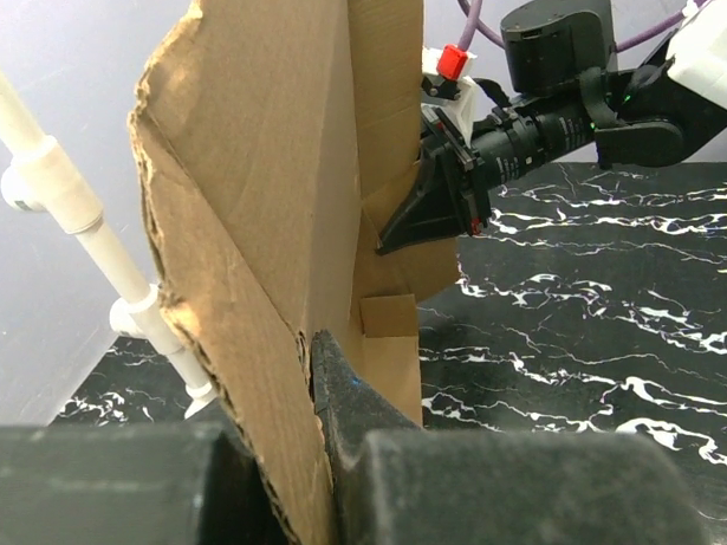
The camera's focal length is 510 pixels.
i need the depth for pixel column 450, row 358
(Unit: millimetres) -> about 529 millimetres
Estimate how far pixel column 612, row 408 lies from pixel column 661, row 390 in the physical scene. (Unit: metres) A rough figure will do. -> about 0.04 metres
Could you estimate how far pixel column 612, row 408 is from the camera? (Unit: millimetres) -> about 459 millimetres
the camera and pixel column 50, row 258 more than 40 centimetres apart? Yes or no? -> yes
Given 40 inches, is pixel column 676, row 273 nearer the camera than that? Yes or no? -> yes
